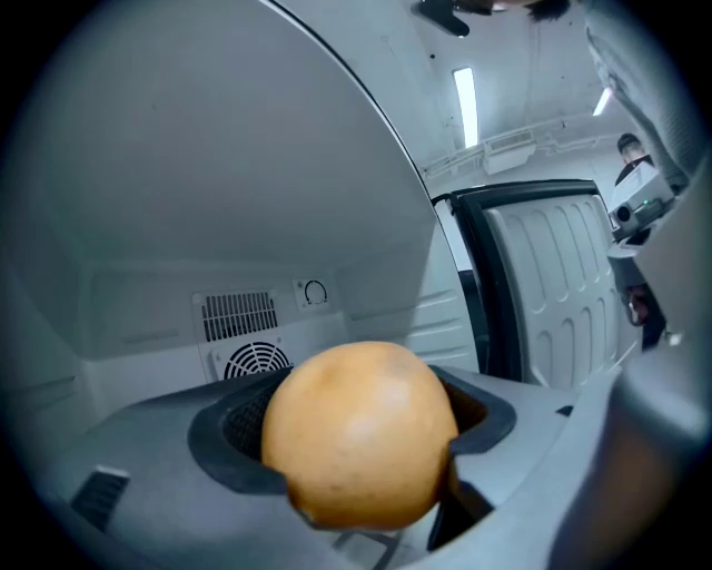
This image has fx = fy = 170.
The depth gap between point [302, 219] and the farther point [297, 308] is 0.095 m.
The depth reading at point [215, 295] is 0.152 m.
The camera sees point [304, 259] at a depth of 0.238 m.
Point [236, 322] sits 0.164 m from the camera.
